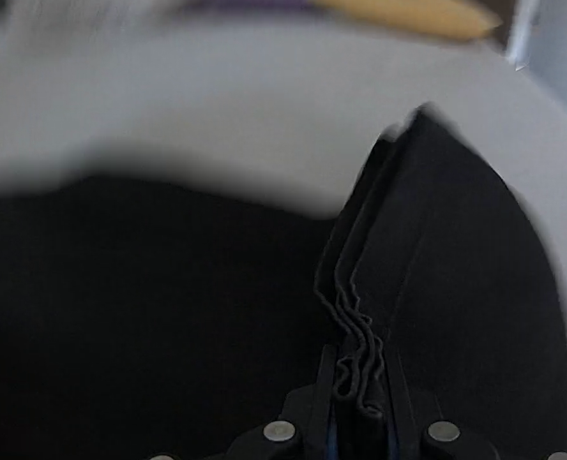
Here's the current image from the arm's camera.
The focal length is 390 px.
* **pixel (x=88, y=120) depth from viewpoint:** 47.5 centimetres
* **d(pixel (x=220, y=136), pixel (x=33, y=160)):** 23.5 centimetres
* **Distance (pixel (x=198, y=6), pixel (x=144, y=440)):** 110.7 centimetres
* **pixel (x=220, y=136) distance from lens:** 41.8 centimetres
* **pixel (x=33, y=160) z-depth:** 40.1 centimetres
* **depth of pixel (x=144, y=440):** 13.4 centimetres
